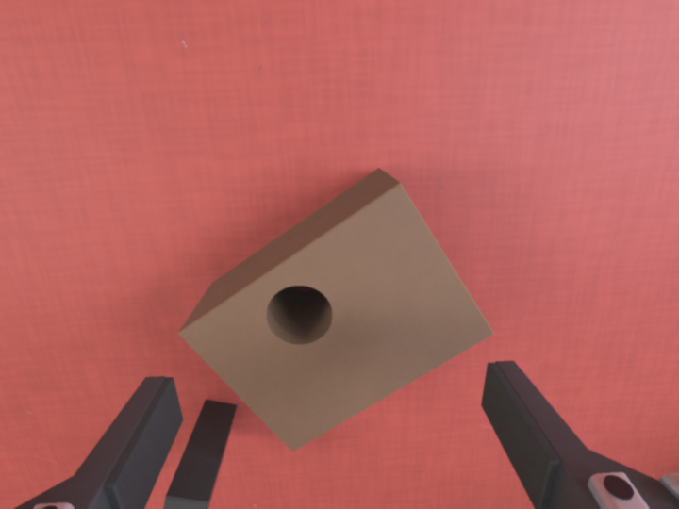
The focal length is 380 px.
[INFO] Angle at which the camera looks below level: 71°
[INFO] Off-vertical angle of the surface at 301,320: 0°
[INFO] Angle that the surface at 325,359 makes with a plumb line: 90°
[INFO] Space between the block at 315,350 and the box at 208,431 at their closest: 0.04 m
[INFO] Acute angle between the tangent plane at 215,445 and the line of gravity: 0°
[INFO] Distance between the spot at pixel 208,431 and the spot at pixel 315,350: 0.09 m
